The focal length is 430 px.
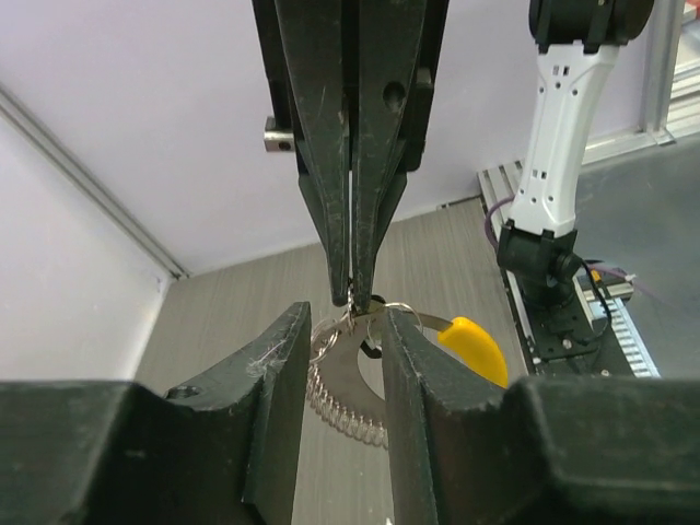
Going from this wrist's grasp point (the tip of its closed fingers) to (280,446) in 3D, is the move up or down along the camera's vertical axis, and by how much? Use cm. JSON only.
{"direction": "down", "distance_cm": 1.8}

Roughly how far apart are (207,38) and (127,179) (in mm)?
344

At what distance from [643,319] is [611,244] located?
0.432ft

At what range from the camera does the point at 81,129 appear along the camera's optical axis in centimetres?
76.6

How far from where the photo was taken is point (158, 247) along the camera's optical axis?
969mm

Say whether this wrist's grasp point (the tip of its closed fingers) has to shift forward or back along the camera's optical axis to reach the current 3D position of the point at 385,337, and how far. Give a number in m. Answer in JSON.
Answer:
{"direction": "back", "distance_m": 0.026}

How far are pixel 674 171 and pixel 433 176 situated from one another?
382mm

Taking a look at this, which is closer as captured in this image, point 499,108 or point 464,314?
point 464,314

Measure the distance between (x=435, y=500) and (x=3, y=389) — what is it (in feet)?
0.189

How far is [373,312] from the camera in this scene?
0.562ft

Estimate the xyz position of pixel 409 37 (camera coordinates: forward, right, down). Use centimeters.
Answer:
(14.0, 2.0, -7.5)

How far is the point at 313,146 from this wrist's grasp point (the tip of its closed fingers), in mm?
61

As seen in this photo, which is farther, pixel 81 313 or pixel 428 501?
pixel 81 313

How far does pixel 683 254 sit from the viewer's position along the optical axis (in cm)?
56.4

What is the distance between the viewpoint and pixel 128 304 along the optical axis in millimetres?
885

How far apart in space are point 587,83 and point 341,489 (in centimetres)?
53.2

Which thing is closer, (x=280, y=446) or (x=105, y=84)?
(x=280, y=446)

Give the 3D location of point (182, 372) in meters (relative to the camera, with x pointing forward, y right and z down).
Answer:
(0.781, -0.308, 0.198)

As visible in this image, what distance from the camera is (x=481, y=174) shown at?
0.810 m

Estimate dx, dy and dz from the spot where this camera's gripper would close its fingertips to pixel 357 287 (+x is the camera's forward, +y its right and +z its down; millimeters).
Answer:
(15, 5, -8)

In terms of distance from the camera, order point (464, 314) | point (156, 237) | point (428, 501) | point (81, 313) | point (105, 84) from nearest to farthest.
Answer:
1. point (428, 501)
2. point (464, 314)
3. point (105, 84)
4. point (81, 313)
5. point (156, 237)

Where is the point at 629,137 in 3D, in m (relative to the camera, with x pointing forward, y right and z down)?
(0.727, 0.480, -0.219)

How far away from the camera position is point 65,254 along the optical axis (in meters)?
0.773

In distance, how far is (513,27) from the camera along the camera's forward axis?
633 millimetres

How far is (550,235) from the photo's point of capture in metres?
0.474

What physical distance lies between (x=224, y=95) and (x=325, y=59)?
2.109 ft

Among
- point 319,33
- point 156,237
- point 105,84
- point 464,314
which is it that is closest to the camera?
point 319,33
